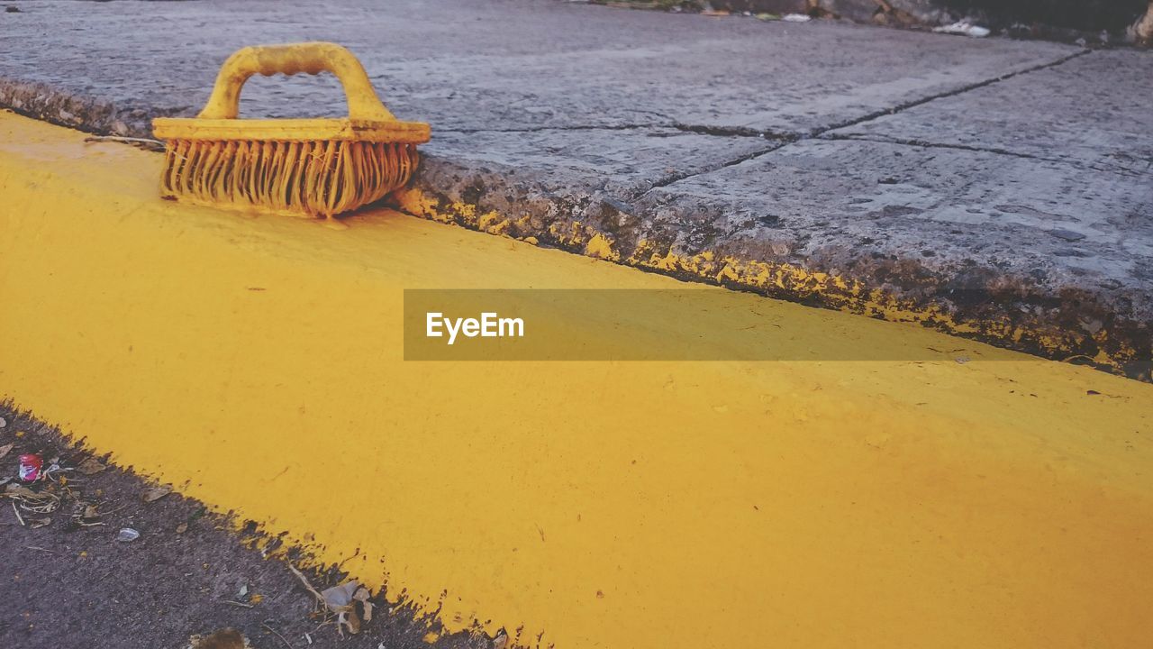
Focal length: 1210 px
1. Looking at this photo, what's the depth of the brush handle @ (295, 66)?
Approx. 800 mm.
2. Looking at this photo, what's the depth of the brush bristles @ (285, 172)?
Approx. 786 mm.
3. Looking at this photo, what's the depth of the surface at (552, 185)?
Approx. 779 mm.
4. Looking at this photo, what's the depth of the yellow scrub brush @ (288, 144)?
Approx. 784 mm.
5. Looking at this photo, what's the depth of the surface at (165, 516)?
Approx. 758 mm.
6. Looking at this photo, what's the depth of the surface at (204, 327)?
Approx. 774 mm.
